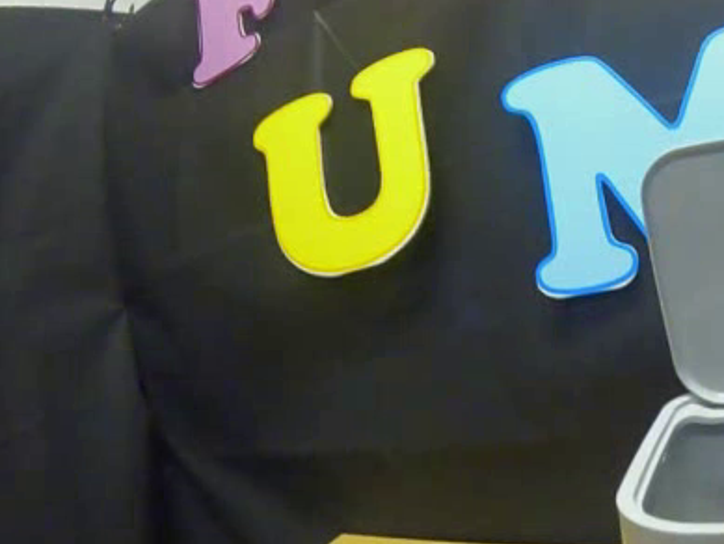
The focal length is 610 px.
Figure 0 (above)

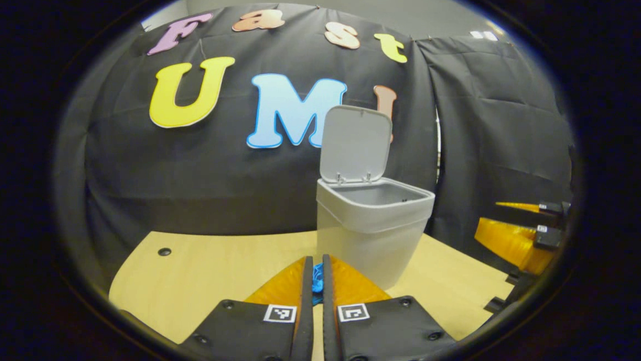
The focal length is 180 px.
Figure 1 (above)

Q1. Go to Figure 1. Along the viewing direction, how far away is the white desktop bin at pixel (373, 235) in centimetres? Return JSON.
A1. {"estimate_cm": 26.9}

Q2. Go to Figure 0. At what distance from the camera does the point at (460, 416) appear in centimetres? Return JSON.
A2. {"estimate_cm": 69.8}

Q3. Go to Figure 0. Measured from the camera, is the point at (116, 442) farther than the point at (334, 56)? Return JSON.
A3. {"estimate": true}

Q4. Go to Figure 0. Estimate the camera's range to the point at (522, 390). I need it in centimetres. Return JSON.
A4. {"estimate_cm": 64.9}

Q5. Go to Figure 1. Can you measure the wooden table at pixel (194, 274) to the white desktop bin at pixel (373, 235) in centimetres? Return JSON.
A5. {"estimate_cm": 48.0}

